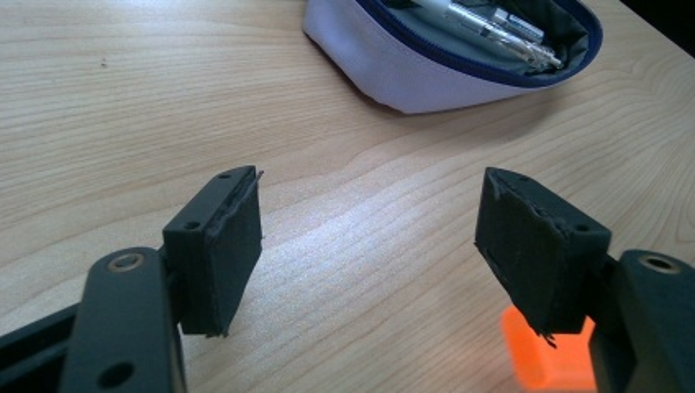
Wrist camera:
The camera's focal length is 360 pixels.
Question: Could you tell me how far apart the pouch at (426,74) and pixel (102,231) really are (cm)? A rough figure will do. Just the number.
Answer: 15

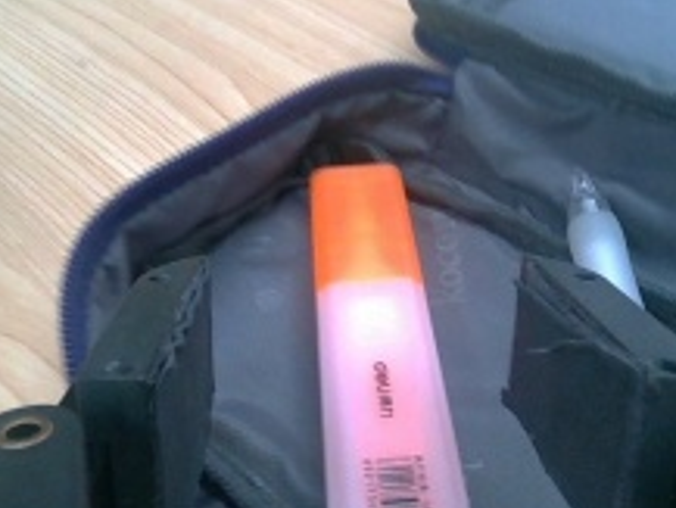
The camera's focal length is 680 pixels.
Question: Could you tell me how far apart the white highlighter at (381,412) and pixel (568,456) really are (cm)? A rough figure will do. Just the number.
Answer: 5

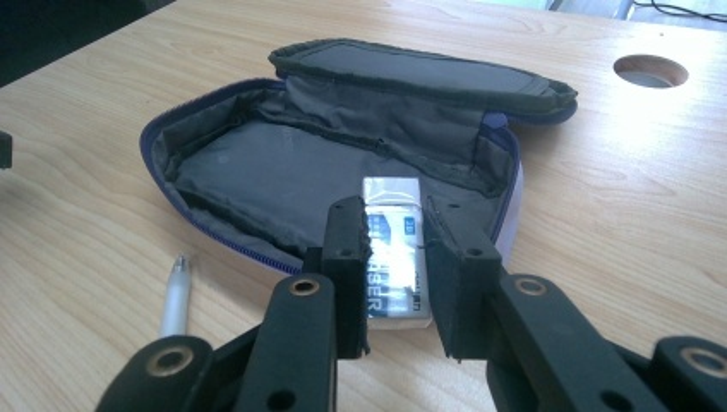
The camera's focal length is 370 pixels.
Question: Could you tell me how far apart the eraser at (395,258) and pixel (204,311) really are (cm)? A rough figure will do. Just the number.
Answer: 14

